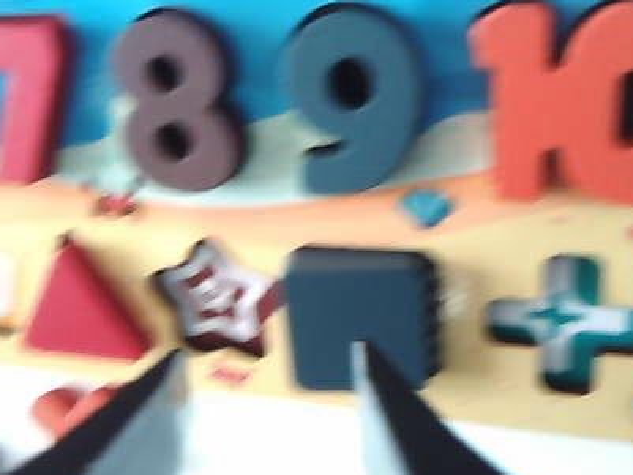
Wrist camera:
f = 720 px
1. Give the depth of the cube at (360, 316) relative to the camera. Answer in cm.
16.3 cm
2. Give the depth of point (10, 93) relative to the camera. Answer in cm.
16.4 cm
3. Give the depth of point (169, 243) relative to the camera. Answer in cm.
17.8 cm
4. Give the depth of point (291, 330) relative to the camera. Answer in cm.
17.0 cm
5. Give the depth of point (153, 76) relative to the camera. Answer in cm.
15.4 cm
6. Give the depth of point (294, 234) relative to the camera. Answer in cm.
16.8 cm
